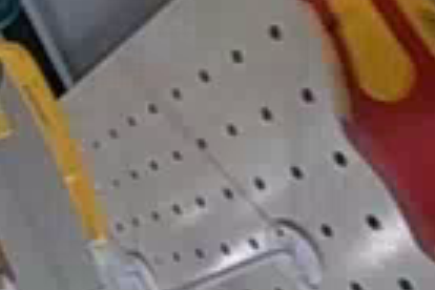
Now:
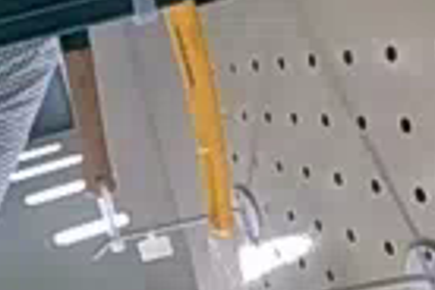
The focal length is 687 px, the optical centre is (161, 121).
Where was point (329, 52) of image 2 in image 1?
[162, 95]
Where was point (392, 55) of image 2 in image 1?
[205, 77]
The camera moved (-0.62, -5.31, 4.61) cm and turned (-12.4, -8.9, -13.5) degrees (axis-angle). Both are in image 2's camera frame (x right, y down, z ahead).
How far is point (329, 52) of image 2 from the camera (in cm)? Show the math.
Same point in image 1: (162, 95)
Lens distortion: small
With the camera's turn undone = (162, 95) rotated by (12.4, 8.9, 13.5) degrees = (295, -44)
Shift in y = -44 - 52 = -96 px
Pixels from centre = -44 - 121 = -165 px
Depth = (focal length * move down - pixels from centre * move ahead) / shift = (687 * (-5.31) - (-165) * 4.61) / (-96) = (-3647.97 - (-760.65)) / (-96) = -2887.32 / (-96) = 30.1 cm
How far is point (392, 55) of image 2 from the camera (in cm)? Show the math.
Same point in image 1: (205, 77)
Lens distortion: small
With the camera's turn undone = (205, 77) rotated by (12.4, 8.9, 13.5) degrees = (345, -53)
Shift in y = -53 - 55 = -108 px
Pixels from centre = -53 - 121 = -174 px
Depth = (focal length * move down - pixels from centre * move ahead) / shift = (687 * (-5.31) - (-174) * 4.61) / (-108) = (-3647.97 - (-802.14)) / (-108) = -2845.83 / (-108) = 26.4 cm
